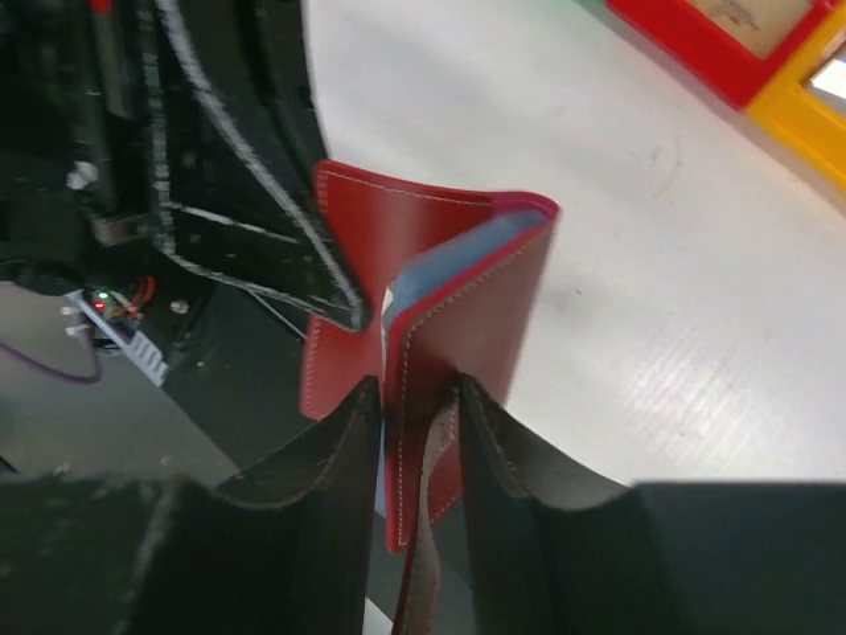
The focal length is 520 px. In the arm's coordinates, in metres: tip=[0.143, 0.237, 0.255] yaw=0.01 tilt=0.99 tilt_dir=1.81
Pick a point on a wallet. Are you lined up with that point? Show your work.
Wallet: pixel (451, 261)
Where the gripper would land if it went straight down: (419, 385)
Offset right in the picture: about 0.014 m
Offset up in the picture: about 0.033 m
Picture right, in the arm's axes = (cos(yaw), sin(yaw)) = (cos(0.01), sin(0.01)) = (1.000, 0.010)
Picture up, in the arm's axes = (-sin(yaw), cos(yaw)) = (-0.010, 1.000)
Move = offset right * picture right + offset up * picture up = 0.014 * (1.000, 0.010) + 0.033 * (-0.010, 1.000) = (0.014, 0.033) m
Target = tip + move = (0.143, 0.237) + (0.014, 0.033) = (0.157, 0.270) m
Distance to move = sqrt(0.014^2 + 0.033^2) = 0.036 m
Lined up (within 0.02 m)? 0.036 >= 0.02, so no
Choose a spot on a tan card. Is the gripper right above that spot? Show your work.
Tan card: pixel (759, 25)
Where the gripper would land if it went straight down: (419, 385)
Offset right in the picture: about 0.151 m
Offset up in the picture: about 0.223 m
Picture right, in the arm's axes = (cos(yaw), sin(yaw)) = (cos(0.01), sin(0.01)) = (1.000, 0.010)
Picture up, in the arm's axes = (-sin(yaw), cos(yaw)) = (-0.010, 1.000)
Move = offset right * picture right + offset up * picture up = 0.151 * (1.000, 0.010) + 0.223 * (-0.010, 1.000) = (0.149, 0.225) m
Target = tip + move = (0.143, 0.237) + (0.149, 0.225) = (0.292, 0.462) m
Distance to move = sqrt(0.149^2 + 0.225^2) = 0.270 m
Lined up (within 0.02 m)? 0.270 >= 0.02, so no
